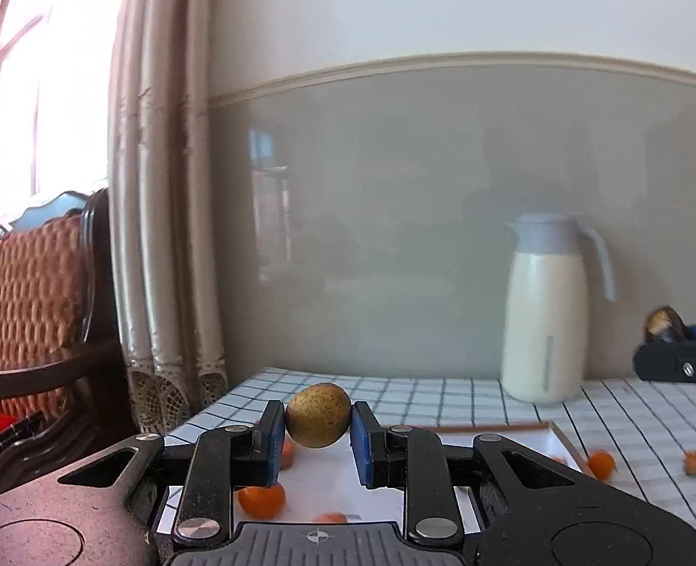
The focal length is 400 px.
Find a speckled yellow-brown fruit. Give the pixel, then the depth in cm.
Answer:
[318,413], 13.6 cm

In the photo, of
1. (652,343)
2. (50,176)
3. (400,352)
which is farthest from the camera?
(50,176)

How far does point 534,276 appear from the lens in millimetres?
529

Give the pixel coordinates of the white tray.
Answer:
[508,430]

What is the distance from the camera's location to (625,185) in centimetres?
56.8

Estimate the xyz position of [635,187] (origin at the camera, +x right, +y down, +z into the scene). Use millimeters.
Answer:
(502, -175, 562)

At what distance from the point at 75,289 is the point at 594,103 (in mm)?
1072

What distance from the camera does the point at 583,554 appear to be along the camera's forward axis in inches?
1.81

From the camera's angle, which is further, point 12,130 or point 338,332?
point 12,130

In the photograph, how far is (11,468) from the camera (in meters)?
0.482

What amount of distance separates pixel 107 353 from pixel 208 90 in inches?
23.27

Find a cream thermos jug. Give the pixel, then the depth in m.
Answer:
(544,313), 0.518 m

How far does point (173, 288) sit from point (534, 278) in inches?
23.67

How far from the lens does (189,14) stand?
2.144ft

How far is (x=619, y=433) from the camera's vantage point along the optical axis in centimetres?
41.2

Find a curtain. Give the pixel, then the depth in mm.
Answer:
[162, 210], 665 mm

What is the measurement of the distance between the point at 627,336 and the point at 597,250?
7.92 inches

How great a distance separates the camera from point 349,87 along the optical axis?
0.690m

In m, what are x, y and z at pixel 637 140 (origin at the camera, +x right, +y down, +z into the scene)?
(0.515, -0.262, 0.550)

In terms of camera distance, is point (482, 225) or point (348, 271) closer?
point (482, 225)

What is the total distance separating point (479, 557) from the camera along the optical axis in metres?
0.050
